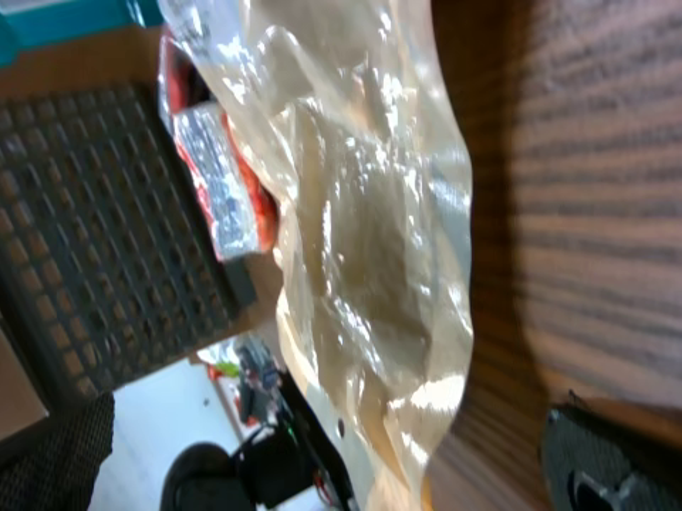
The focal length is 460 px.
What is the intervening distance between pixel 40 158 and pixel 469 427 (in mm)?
560

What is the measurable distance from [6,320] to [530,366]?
0.608m

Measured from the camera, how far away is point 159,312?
0.600 m

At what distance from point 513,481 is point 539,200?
8.4cm

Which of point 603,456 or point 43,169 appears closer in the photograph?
point 603,456

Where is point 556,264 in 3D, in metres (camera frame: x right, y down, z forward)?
(0.034, 0.001, 0.074)

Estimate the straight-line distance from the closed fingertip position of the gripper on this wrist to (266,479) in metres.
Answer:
0.352

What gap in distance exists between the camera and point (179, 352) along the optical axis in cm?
62.2

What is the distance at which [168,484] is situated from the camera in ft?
1.261

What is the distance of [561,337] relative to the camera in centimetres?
7.9

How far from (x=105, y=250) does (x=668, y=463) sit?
589 millimetres

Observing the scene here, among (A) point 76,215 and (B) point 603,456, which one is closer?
(B) point 603,456

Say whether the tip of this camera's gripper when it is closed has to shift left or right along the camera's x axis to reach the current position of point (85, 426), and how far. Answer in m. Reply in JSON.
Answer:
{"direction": "left", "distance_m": 0.045}

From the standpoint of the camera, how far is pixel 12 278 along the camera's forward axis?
513 millimetres

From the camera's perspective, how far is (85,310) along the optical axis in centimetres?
55.9

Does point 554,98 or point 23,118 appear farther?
point 23,118

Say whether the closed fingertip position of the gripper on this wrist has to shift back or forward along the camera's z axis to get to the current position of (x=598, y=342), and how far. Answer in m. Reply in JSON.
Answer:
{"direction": "back", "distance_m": 0.023}

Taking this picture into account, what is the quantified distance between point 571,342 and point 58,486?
0.302ft

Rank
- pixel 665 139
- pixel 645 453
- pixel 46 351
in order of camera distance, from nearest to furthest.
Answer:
pixel 665 139, pixel 645 453, pixel 46 351

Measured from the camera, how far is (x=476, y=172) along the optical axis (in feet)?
0.277

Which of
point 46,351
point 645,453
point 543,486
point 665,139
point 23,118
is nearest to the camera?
point 665,139

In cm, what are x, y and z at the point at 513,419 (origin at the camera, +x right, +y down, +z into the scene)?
(4.0, 3.8, 10.8)

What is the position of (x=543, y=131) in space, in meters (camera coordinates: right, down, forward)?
(0.028, -0.018, 0.066)

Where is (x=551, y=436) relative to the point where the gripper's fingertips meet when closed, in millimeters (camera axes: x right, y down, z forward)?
(46, 2, -1)

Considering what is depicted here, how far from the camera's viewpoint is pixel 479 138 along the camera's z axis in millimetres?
80

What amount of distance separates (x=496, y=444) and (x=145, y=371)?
58.4 cm

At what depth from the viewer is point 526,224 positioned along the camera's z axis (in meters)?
0.077
